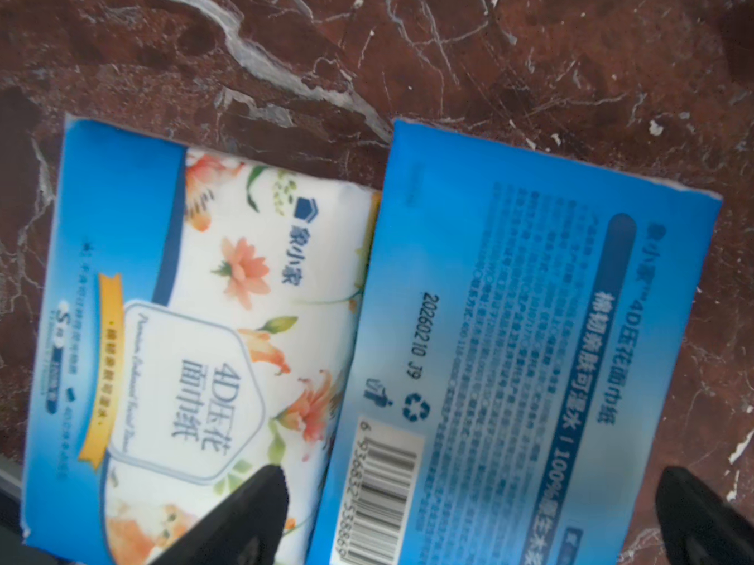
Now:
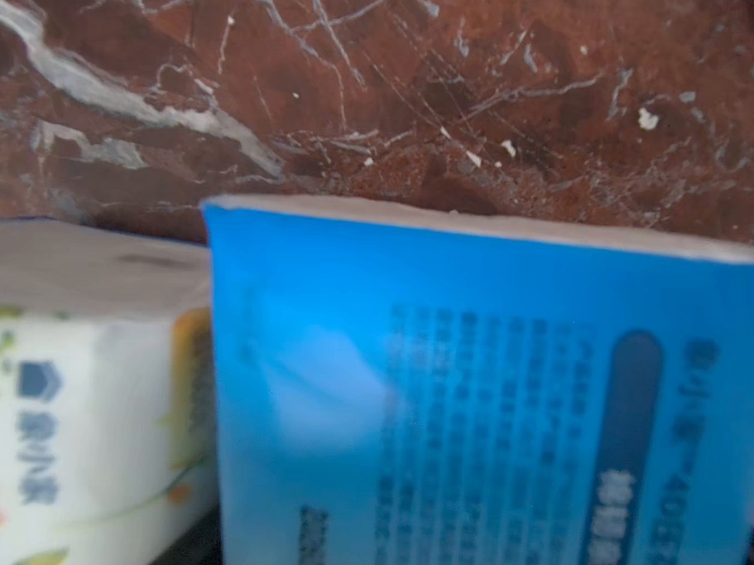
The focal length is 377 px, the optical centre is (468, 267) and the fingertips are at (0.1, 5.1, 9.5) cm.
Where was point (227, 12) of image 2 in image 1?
[371, 27]
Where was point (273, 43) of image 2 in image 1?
[399, 51]
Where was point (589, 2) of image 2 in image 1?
[620, 45]
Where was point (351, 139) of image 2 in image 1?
[445, 122]
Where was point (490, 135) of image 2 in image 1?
[544, 128]
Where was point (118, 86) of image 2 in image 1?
[285, 69]
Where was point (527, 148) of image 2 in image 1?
[569, 140]
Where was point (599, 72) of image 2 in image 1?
[623, 93]
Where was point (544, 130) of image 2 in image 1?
[582, 128]
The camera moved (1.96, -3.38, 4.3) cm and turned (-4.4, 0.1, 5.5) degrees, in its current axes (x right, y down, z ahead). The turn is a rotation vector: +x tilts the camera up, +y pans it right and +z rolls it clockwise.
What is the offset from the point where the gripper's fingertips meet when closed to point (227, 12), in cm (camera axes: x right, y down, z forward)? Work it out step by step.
Match in image 1: (371, 27)
Lens distortion: small
Corrected for the turn = (371, 27) rotated by (4.4, -0.1, -5.5) degrees = (340, -5)
Shift in x = 340 - 227 = 113 px
Pixels from centre = 340 - 468 = -128 px
Depth = (focal length * move right - pixels from centre * move ahead) / shift = (377 * 1.96 - (-128) * 4.3) / 113 = (738.92 - (-550.4)) / 113 = 1289.32 / 113 = 11.4 cm
Right of the camera: about -7.3 cm
Down from the camera: about -7.2 cm
From the fingertips = (right, down, depth) - fingertips = (-7.3, -7.2, 11.4) - (0.1, 5.1, 9.5) = (-7.4, -12.3, 1.9) cm
Between the fingers? no
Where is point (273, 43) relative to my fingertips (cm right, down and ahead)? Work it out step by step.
Match in image 1: (399, 51)
Lens distortion: small
Corrected for the turn = (399, 51) rotated by (4.4, -0.1, -5.5) degrees = (372, 19)
Shift in x = 372 - 273 = 99 px
Pixels from centre = 372 - 468 = -96 px
Depth = (focal length * move right - pixels from centre * move ahead) / shift = (377 * 1.96 - (-96) * 4.3) / 99 = (738.92 - (-412.8)) / 99 = 1151.72 / 99 = 11.6 cm
Right of the camera: about -6.0 cm
Down from the camera: about -6.5 cm
From the fingertips = (right, down, depth) - fingertips = (-6.0, -6.5, 11.6) - (0.1, 5.1, 9.5) = (-6.1, -11.6, 2.1) cm
Between the fingers? no
